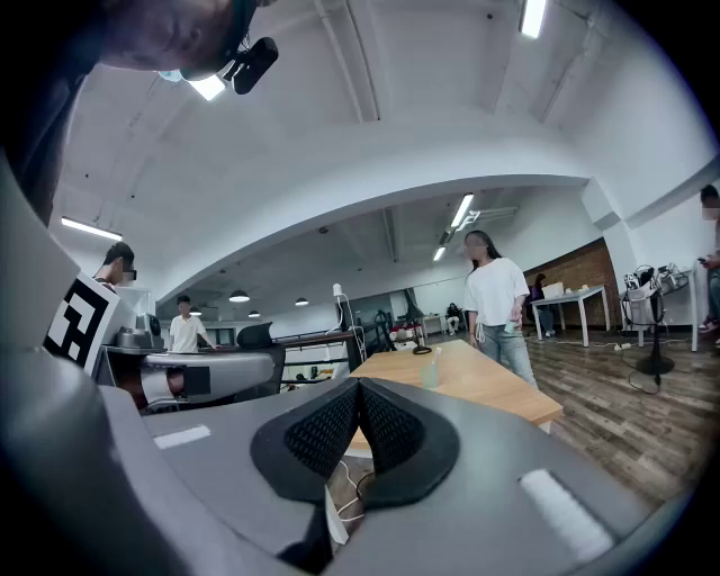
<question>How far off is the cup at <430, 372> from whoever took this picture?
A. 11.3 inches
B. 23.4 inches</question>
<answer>B</answer>
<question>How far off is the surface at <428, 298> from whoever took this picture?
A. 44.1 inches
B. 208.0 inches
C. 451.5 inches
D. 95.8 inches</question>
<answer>B</answer>
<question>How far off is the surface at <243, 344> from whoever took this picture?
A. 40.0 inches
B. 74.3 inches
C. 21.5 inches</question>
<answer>A</answer>
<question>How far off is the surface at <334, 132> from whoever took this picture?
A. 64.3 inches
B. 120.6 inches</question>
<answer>A</answer>
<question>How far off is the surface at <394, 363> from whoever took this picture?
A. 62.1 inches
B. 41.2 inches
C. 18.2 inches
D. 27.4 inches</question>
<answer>B</answer>
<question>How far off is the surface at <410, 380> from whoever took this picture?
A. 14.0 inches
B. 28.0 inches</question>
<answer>B</answer>
